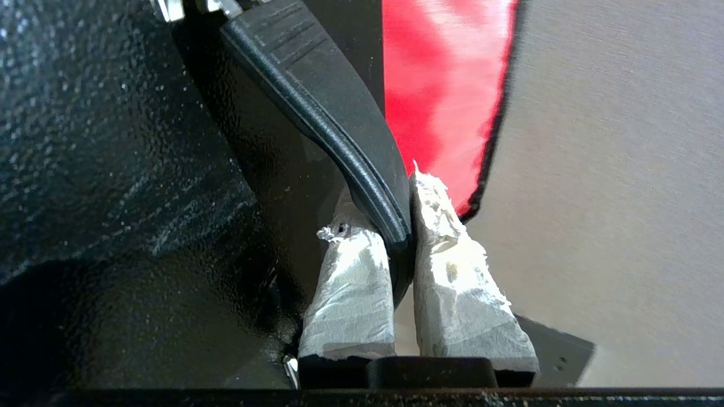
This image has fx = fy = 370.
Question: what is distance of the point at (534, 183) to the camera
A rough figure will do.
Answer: roughly 30 cm

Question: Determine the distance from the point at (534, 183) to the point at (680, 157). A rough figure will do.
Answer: roughly 9 cm

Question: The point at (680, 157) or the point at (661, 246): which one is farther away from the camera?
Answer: the point at (661, 246)

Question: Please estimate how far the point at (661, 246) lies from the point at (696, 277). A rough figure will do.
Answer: roughly 4 cm

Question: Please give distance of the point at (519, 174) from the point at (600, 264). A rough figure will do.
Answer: roughly 11 cm

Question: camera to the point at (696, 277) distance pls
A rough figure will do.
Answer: roughly 28 cm

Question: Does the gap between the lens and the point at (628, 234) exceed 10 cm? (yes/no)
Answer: yes

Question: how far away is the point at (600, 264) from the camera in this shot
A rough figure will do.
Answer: roughly 31 cm

